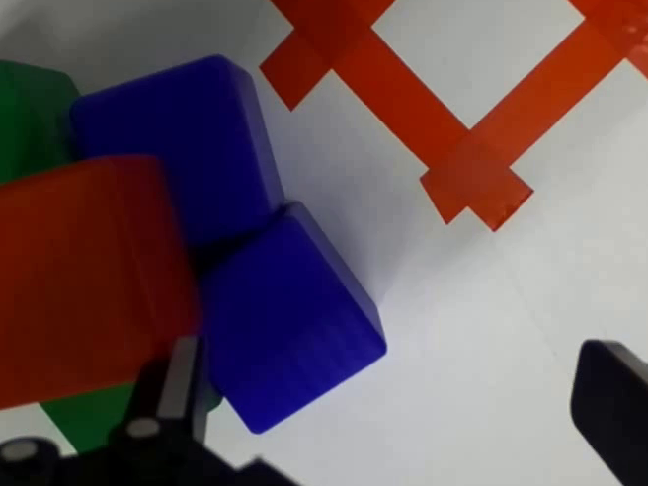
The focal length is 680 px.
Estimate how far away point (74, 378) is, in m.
0.156
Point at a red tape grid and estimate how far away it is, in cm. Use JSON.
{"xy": [628, 3], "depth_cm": 21.4}
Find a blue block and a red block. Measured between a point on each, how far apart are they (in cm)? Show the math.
Blue block: pixel (294, 336), depth ≈ 19.7 cm
Red block: pixel (53, 257), depth ≈ 15.0 cm
Gap across the image ≈ 6.0 cm
Depth gap = 19.7 - 15.0 = 4.7 cm
Distance = √(gap across the image² + depth gap²) = √(6.0² + 4.7²) = 7.6 cm
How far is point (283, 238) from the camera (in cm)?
19.1
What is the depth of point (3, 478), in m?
0.101
